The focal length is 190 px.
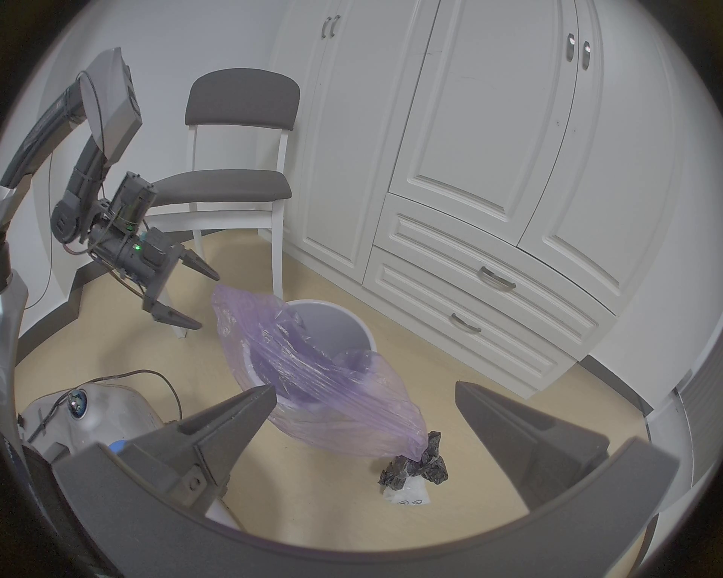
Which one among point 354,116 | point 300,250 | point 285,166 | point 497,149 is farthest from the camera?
point 300,250

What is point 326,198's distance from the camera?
27.52 inches

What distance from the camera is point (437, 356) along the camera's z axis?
665mm

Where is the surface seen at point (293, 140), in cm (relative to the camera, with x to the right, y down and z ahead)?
(-28.2, -61.8, 66.2)

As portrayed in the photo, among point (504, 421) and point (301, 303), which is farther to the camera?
point (301, 303)

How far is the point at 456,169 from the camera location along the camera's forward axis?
1.412ft

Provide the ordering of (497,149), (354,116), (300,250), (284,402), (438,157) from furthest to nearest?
(300,250) > (354,116) > (438,157) > (497,149) > (284,402)

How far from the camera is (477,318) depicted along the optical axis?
21.89 inches

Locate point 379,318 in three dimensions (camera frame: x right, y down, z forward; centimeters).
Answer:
(7.1, 11.4, 76.5)

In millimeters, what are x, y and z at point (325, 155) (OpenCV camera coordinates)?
(-130, -487, 623)

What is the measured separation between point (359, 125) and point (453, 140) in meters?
0.299

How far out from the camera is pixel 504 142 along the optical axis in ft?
1.093

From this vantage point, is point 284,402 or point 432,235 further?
point 432,235

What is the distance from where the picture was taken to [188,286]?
24.93 inches

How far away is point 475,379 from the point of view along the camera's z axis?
1.995ft

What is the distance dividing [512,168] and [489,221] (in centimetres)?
14.7

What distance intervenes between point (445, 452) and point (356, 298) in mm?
630

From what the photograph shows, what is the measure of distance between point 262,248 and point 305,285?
1.306 feet

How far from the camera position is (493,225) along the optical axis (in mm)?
434

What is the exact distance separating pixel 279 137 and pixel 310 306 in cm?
80.6

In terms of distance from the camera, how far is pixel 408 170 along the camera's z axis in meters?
0.498

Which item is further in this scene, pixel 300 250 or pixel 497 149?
pixel 300 250

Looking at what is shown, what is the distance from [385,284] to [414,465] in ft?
1.818
